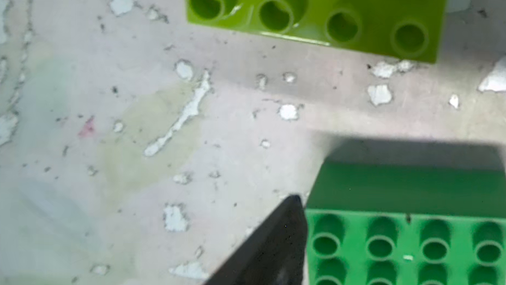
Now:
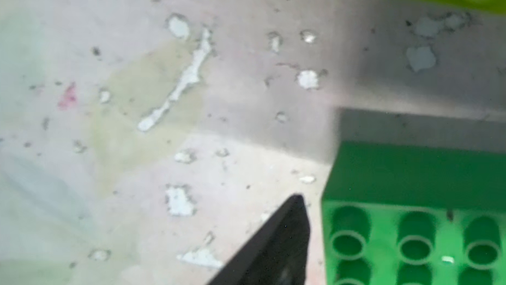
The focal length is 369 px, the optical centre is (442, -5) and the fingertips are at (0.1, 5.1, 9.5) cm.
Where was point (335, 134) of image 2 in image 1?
[310, 157]
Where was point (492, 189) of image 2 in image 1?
[444, 198]
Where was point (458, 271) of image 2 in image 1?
[417, 267]
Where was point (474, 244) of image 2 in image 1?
[427, 242]
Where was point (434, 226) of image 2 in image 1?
[396, 228]
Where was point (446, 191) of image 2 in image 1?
[407, 200]
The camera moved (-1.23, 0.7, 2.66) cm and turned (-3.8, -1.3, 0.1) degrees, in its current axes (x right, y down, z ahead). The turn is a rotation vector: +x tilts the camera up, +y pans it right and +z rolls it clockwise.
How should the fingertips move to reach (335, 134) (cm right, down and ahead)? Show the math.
Same point in image 1: (310, 157)
Lens distortion: small
Corrected for the turn = (310, 157) rotated by (3.8, 1.3, -0.1) degrees = (323, 128)
Parallax in x = 323 - 335 = -12 px
Pixels from centre = 323 - 442 = -119 px
Depth = (focal length × move right - pixels from centre × move ahead) / parallax = (369 × (-1.23) - (-119) × 2.66) / (-12) = (-453.87 - (-316.54)) / (-12) = -137.33 / (-12) = 11.4 cm
Right of the camera ≈ -3.3 cm
Down from the camera ≈ 4.0 cm
From the fingertips = (right, down, depth) - fingertips = (-3.3, 4.0, 11.4) - (0.1, 5.1, 9.5) = (-3.4, -1.1, 1.9) cm
Would closing now pinch that exact spot? no
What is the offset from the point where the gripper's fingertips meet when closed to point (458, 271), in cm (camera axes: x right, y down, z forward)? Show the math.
Same point in image 1: (417, 267)
Lens distortion: small
Corrected for the turn = (417, 267) rotated by (3.8, 1.3, -0.1) degrees = (427, 231)
Parallax in y = 231 - 271 = -40 px
Pixels from centre = 231 - (-5) = 236 px
Depth = (focal length × move down - pixels from centre × move ahead) / parallax = (369 × 0.7 - 236 × 2.66) / (-40) = (258.3 - 627.76) / (-40) = -369.46 / (-40) = 9.2 cm
Right of the camera ≈ 0.4 cm
Down from the camera ≈ 6.5 cm
From the fingertips = (right, down, depth) - fingertips = (0.4, 6.5, 9.2) - (0.1, 5.1, 9.5) = (0.3, 1.4, -0.3) cm
Would closing now pinch that exact spot? maybe
